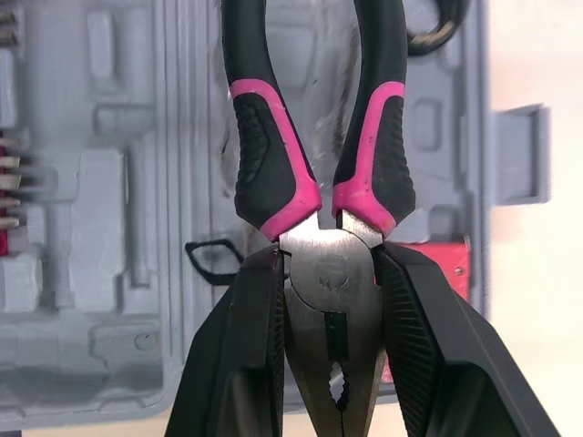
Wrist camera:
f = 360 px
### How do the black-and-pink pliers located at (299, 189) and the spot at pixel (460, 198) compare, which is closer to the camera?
the black-and-pink pliers located at (299, 189)

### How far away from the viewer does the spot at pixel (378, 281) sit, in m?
about 0.085 meters

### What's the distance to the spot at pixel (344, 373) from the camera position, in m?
about 0.082 meters

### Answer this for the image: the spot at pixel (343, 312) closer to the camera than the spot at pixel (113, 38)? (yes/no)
yes

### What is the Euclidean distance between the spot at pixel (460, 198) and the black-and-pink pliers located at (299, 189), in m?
about 0.105 meters

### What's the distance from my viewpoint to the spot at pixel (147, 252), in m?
about 0.143 meters

